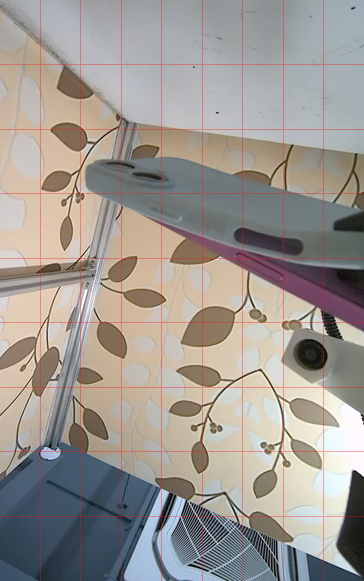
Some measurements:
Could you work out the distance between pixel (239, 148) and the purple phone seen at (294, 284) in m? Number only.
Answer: 0.691
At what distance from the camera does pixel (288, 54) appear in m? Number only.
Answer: 0.297
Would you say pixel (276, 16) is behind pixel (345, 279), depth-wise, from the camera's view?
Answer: yes
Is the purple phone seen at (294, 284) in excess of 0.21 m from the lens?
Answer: no
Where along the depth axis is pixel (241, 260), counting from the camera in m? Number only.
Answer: 0.099
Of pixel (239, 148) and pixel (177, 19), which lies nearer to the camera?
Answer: pixel (177, 19)
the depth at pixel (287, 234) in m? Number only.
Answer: 0.080
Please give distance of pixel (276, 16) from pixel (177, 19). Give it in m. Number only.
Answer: 0.107
